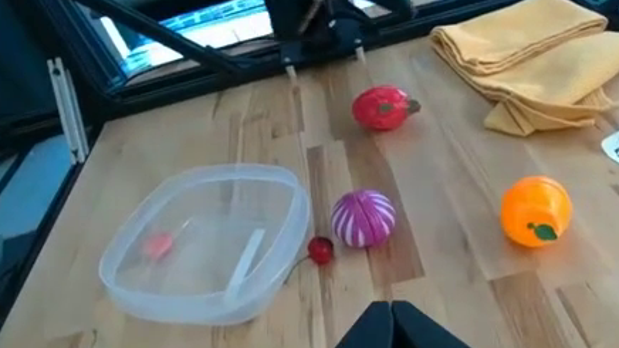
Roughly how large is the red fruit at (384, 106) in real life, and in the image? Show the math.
True size ~ 6.0 cm
Edge pixels: (362, 124), (404, 90)
Size in the image = sqrt((404 - 362)**2 + (124 - 90)**2) = 54 px
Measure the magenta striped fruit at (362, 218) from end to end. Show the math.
True size ~ 5.5 cm
Edge pixels: (331, 218), (393, 218)
Size in the image = 393 - 331 = 62 px
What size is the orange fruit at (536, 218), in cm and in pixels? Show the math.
True size ~ 5.4 cm
Edge pixels: (536, 176), (536, 246)
Size in the image = 246 - 176 = 70 px
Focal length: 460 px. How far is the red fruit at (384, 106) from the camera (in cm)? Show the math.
Depth = focal length * true size / size in the image = 460 * 6.0 / 54 = 51.1 cm
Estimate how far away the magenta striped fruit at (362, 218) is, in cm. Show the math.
Depth = focal length * true size / size in the image = 460 * 5.5 / 62 = 40.8 cm
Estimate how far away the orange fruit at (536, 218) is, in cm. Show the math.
Depth = focal length * true size / size in the image = 460 * 5.4 / 70 = 35.5 cm
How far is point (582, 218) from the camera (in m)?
0.389
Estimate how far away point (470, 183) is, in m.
0.448
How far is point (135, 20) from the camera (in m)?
0.624
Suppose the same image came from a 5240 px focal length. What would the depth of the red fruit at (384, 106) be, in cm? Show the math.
Depth = focal length * true size / size in the image = 5240 * 6.0 / 54 = 582.2 cm
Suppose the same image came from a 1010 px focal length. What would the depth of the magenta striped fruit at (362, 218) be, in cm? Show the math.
Depth = focal length * true size / size in the image = 1010 * 5.5 / 62 = 89.6 cm
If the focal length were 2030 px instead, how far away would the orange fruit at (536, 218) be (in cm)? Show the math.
Depth = focal length * true size / size in the image = 2030 * 5.4 / 70 = 156.6 cm
